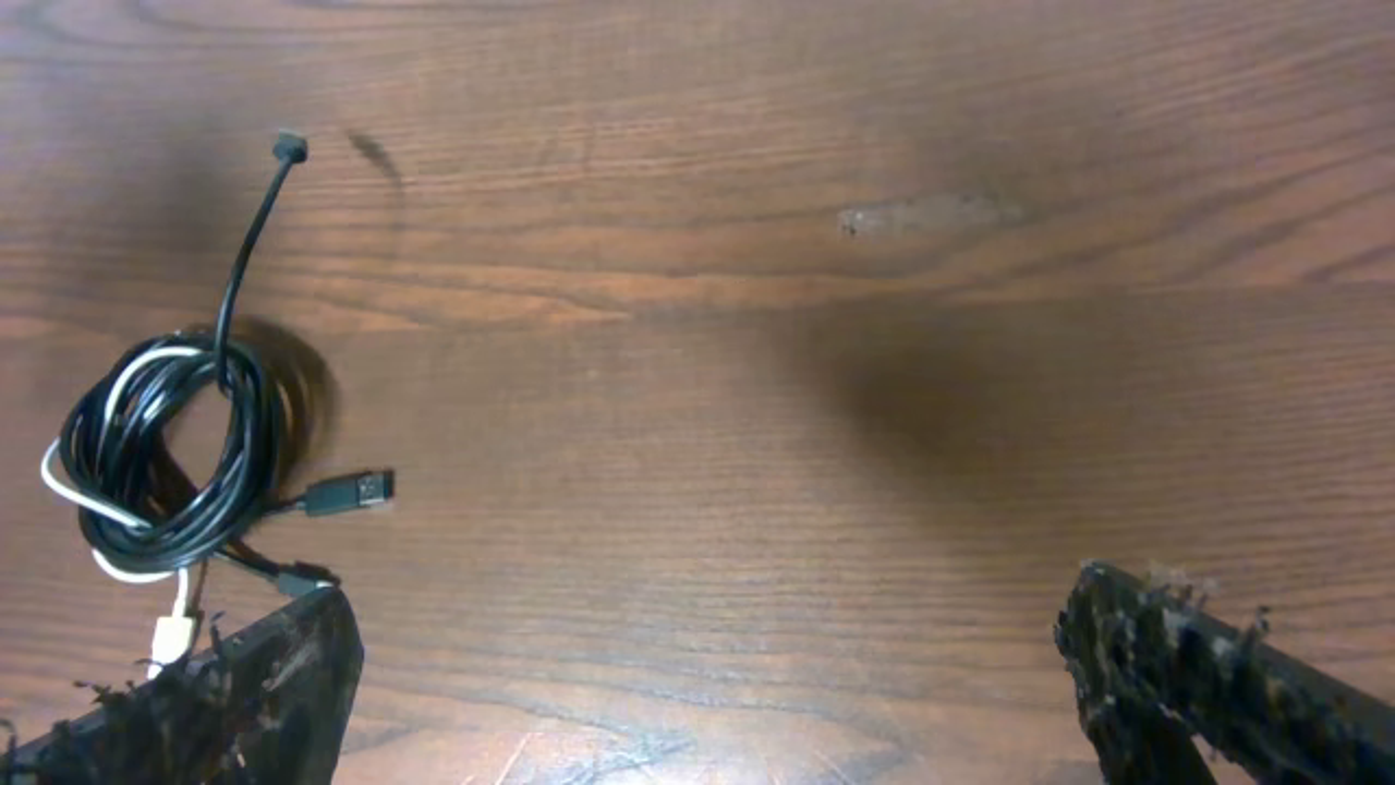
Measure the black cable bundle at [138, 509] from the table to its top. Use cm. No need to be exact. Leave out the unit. 3
